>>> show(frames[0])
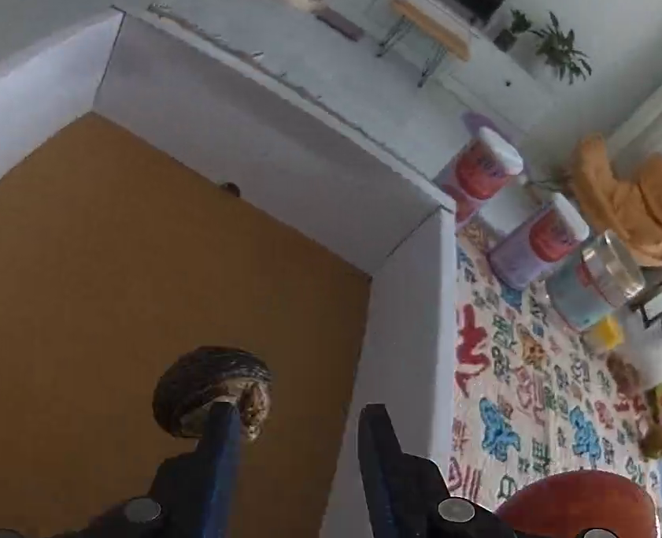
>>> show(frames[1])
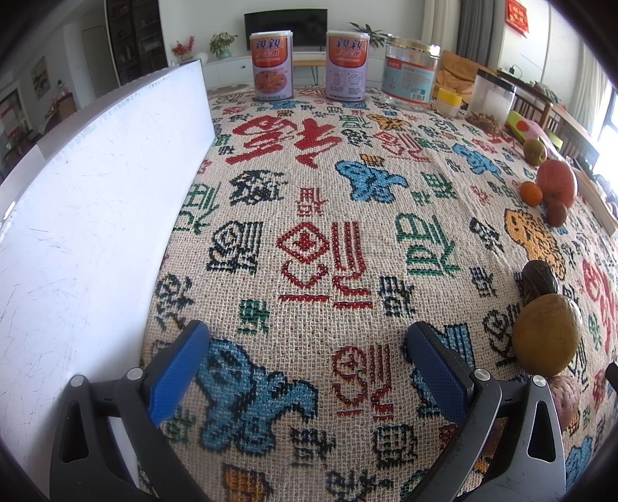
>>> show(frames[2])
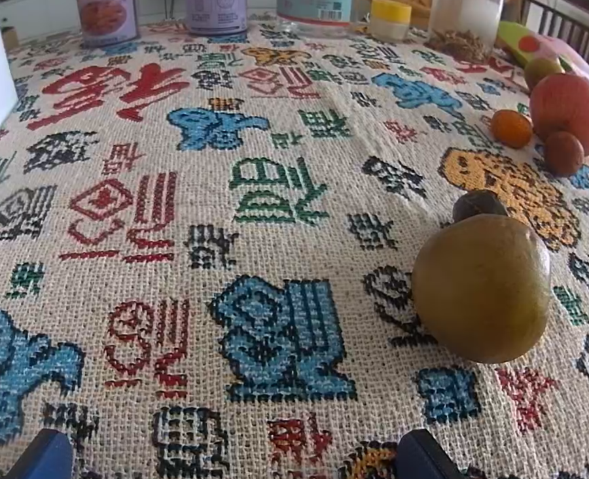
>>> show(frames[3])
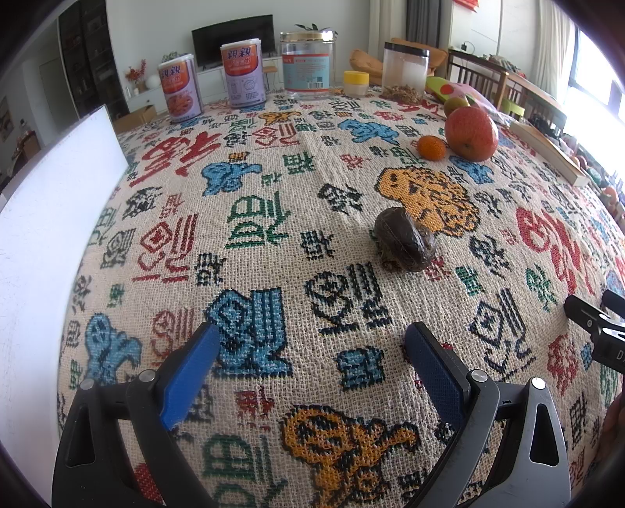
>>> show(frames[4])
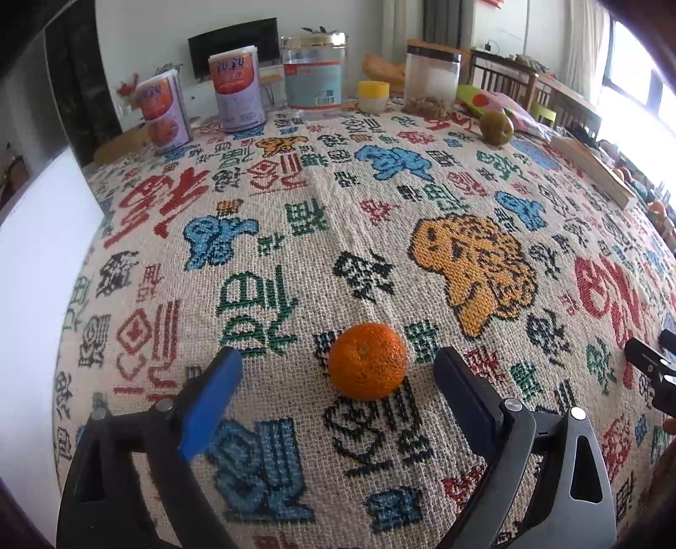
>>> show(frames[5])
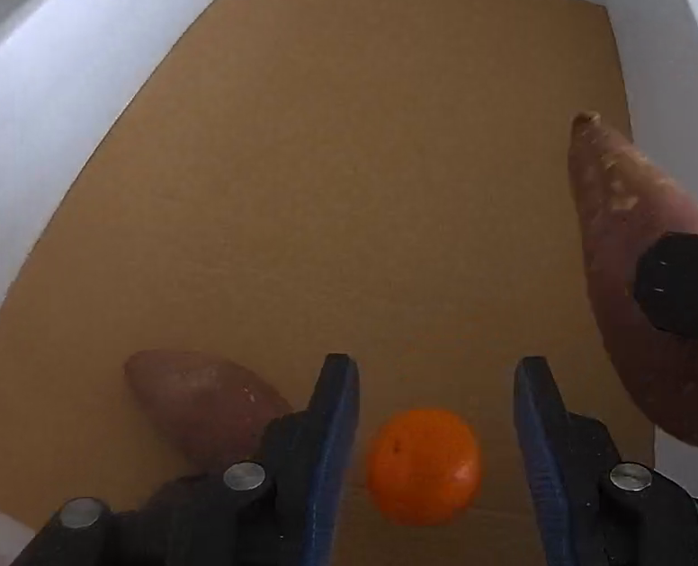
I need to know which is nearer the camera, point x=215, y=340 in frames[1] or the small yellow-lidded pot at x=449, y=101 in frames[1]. point x=215, y=340 in frames[1]
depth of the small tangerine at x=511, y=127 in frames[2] 26.1 centimetres
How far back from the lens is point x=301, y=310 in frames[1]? 11.8 centimetres
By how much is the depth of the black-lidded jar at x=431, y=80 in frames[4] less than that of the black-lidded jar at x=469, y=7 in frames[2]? 12.3 centimetres
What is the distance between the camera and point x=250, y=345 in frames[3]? 11.1 centimetres
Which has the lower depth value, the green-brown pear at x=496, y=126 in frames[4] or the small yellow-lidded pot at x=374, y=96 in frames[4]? the green-brown pear
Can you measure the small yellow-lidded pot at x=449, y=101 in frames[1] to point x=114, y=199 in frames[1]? 46.7 centimetres
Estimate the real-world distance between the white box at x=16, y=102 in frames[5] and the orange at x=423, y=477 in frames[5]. 21.9 centimetres
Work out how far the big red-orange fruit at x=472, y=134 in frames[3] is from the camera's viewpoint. 18.6 centimetres
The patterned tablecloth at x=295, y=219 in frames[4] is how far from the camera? 17.4 centimetres
